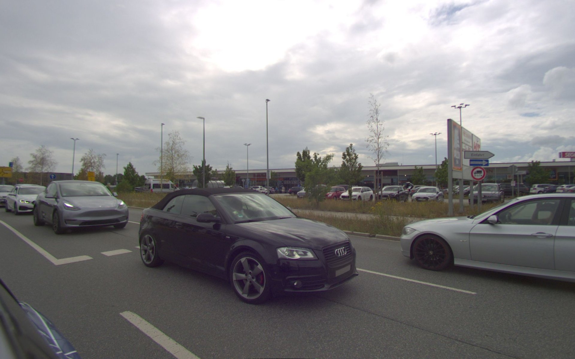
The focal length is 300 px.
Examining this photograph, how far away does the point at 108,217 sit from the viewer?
30.1ft

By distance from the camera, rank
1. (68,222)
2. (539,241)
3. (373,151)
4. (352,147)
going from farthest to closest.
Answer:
(352,147) → (373,151) → (68,222) → (539,241)

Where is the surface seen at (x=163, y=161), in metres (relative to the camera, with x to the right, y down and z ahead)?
(-12.30, -1.68, 30.75)

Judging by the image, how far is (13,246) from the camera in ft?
23.7

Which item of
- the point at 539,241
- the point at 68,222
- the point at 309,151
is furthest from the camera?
the point at 309,151

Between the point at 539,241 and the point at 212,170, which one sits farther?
the point at 212,170

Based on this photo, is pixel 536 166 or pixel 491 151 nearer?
pixel 491 151

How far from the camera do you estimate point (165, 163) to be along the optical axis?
101 feet

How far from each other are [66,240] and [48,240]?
523 millimetres

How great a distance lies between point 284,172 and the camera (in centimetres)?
7856

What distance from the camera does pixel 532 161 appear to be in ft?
196

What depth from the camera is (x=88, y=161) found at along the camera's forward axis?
137ft

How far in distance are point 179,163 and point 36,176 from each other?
114 feet

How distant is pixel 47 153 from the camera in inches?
1963

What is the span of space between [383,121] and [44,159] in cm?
5576

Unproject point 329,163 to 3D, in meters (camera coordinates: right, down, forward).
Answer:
(2.91, -0.89, 18.69)

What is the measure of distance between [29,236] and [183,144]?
24.1m

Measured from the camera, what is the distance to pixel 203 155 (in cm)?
2559

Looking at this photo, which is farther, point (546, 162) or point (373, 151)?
point (546, 162)

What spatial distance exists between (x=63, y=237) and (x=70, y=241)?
83cm

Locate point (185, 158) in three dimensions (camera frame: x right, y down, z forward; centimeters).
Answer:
(-1032, -208, 3161)

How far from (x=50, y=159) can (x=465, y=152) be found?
5975 centimetres

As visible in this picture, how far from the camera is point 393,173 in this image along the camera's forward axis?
2909 inches
